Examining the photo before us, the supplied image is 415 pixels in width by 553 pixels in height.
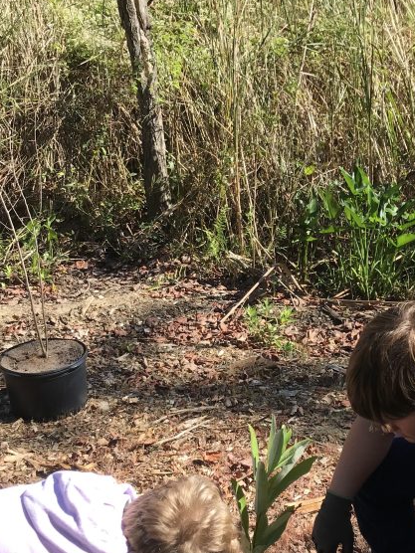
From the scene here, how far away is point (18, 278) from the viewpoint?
4862mm

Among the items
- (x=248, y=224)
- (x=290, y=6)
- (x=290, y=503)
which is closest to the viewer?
(x=290, y=503)

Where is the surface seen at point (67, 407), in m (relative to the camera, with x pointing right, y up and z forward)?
(-0.59, -0.55, 3.19)

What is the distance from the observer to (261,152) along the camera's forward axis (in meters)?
4.60

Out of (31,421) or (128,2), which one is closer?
(31,421)

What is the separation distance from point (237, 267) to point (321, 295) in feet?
1.88

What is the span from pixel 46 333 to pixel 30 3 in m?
3.22

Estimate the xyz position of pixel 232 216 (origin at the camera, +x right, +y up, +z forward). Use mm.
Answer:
(158, 375, 4748)

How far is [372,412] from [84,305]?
310 centimetres

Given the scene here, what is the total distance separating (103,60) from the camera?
5.51m

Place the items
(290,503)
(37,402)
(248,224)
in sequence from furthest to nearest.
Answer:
(248,224), (37,402), (290,503)

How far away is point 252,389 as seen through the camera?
3.34 meters

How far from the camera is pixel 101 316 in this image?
4.22 m

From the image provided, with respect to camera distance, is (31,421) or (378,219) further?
(378,219)

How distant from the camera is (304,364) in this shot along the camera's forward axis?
11.6ft

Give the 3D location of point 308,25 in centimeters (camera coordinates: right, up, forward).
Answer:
(65, 161, 492)

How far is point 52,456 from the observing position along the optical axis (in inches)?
115

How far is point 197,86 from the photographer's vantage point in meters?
5.08

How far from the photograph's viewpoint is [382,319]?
150 cm

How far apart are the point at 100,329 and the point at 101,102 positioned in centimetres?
218

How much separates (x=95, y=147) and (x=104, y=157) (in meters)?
0.10

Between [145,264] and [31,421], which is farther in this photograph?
[145,264]

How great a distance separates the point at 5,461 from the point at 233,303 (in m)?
1.70
